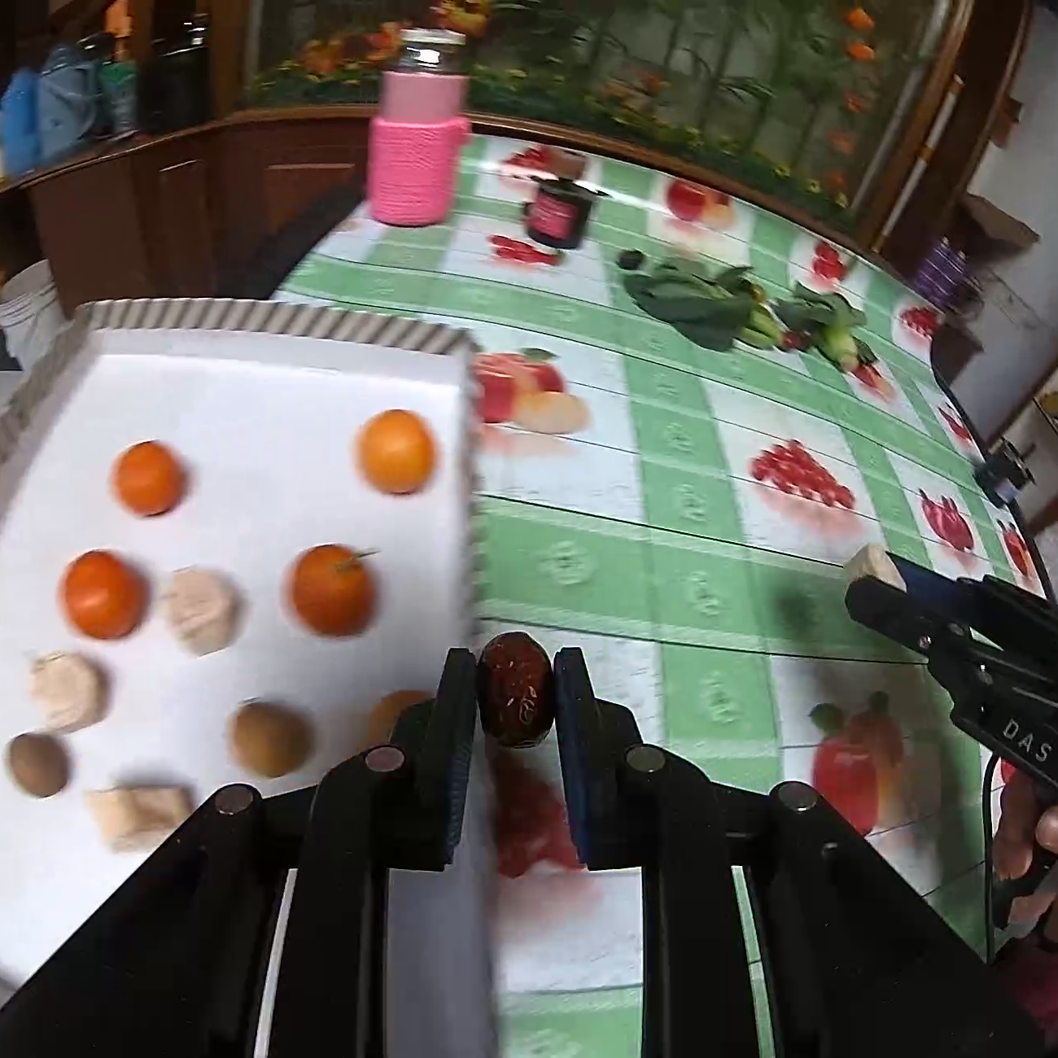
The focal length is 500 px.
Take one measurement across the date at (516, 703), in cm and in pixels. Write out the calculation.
Actual size ≈ 2.9 cm
Opposite edges: (514, 631), (518, 748)
Size in pixels = √((518 - 514)² + (748 - 631)²) = 117 px
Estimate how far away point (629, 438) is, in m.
0.268
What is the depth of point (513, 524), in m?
0.219
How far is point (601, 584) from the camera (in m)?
0.210
